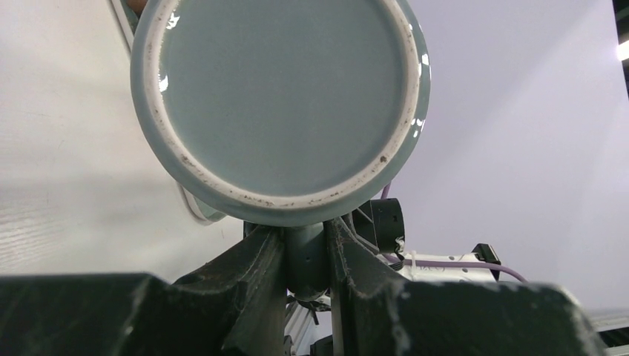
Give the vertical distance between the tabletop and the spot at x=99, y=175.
About 0 millimeters

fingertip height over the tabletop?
About 246 millimeters

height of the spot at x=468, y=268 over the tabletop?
About 352 millimeters

